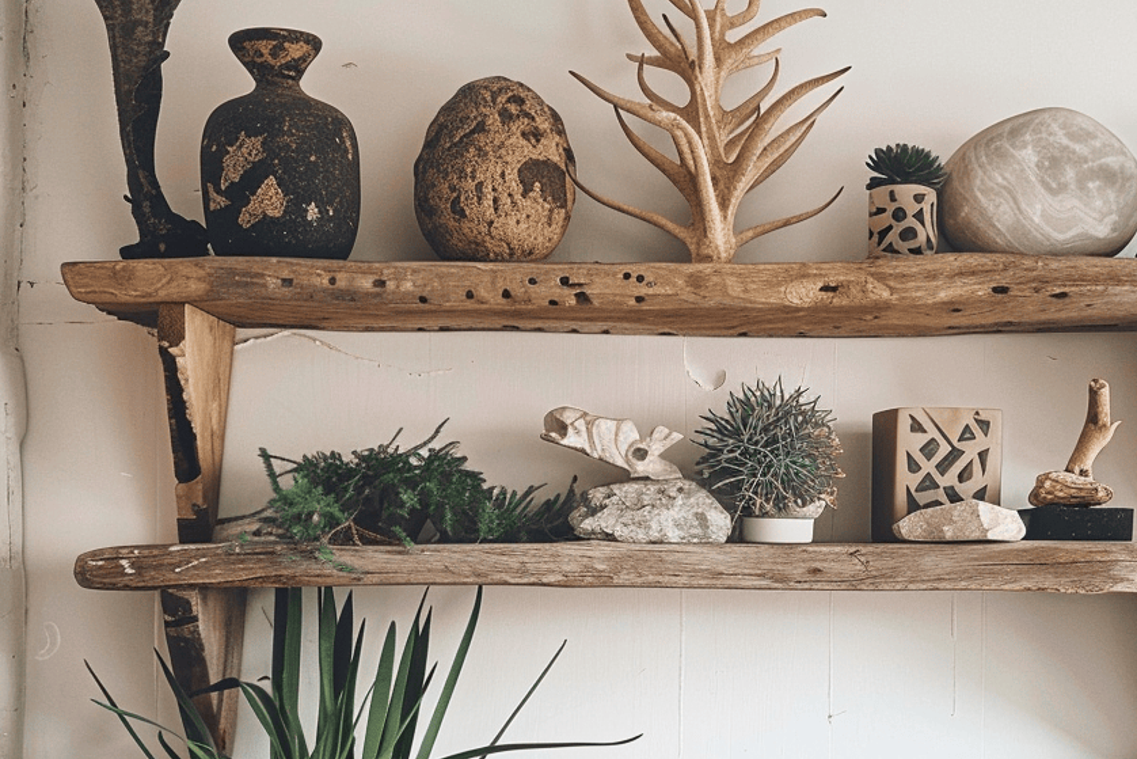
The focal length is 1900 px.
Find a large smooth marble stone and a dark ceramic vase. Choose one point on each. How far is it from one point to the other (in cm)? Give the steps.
Large smooth marble stone: pixel (1042, 188), depth ≈ 151.4 cm
Dark ceramic vase: pixel (281, 158), depth ≈ 148.0 cm
Gap across the image ≈ 60.0 cm
Depth gap = 151.4 − 148.0 = 3.4 cm
Total distance = √(gap across the image² + depth gap²) = √(60.0² + 3.4²) = 60.1 cm
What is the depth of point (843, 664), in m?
1.635
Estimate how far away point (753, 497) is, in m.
1.514
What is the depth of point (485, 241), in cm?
150.2
